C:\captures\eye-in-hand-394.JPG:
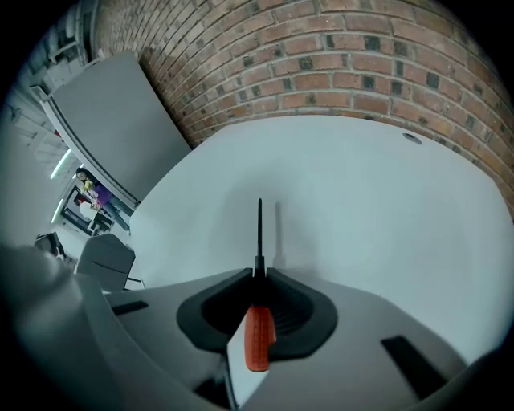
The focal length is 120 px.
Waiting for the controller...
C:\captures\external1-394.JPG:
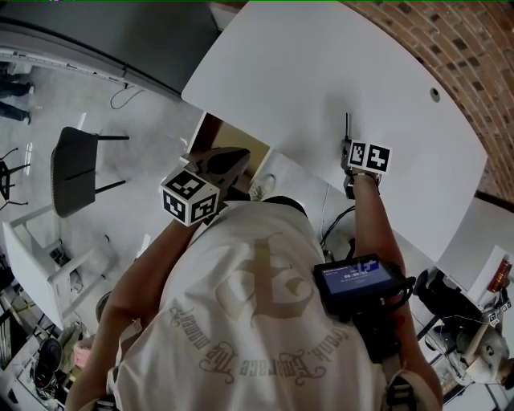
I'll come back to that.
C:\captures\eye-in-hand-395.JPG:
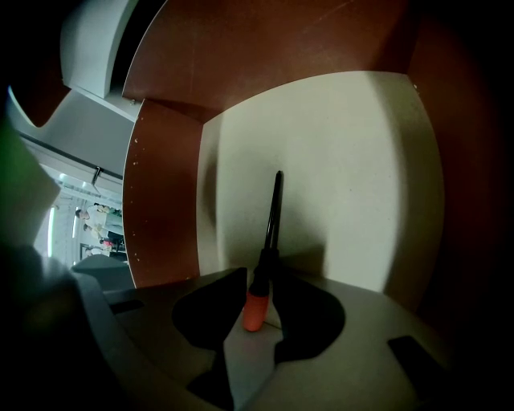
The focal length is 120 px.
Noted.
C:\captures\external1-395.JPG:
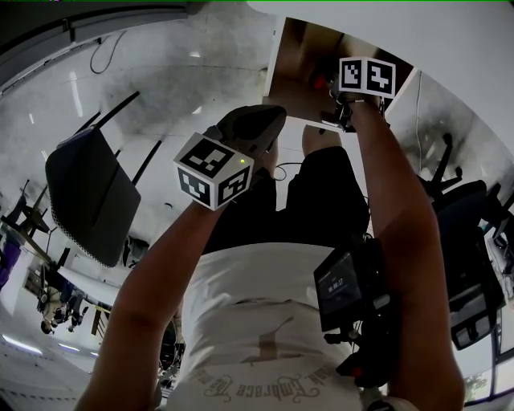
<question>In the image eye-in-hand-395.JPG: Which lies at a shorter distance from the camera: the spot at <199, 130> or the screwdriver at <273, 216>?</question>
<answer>the screwdriver at <273, 216></answer>
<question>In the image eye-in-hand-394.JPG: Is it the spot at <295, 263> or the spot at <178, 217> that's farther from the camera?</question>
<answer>the spot at <178, 217></answer>
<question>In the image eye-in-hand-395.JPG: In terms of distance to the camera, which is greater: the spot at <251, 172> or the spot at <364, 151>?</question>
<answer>the spot at <251, 172></answer>
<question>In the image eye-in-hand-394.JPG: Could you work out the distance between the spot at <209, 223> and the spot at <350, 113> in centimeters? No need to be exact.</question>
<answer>50 cm</answer>
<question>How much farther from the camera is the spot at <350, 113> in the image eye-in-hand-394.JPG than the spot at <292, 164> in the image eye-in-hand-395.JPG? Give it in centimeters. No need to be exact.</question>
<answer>18 cm</answer>
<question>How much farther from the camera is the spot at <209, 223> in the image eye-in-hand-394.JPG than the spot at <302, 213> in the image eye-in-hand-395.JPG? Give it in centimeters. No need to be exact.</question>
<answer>9 cm</answer>
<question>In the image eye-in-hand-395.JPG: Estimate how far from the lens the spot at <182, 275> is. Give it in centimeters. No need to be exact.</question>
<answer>15 cm</answer>
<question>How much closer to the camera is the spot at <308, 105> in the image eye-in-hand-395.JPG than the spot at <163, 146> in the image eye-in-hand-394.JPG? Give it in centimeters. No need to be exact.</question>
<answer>50 cm</answer>
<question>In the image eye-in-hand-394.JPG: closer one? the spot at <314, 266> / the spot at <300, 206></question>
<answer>the spot at <314, 266></answer>
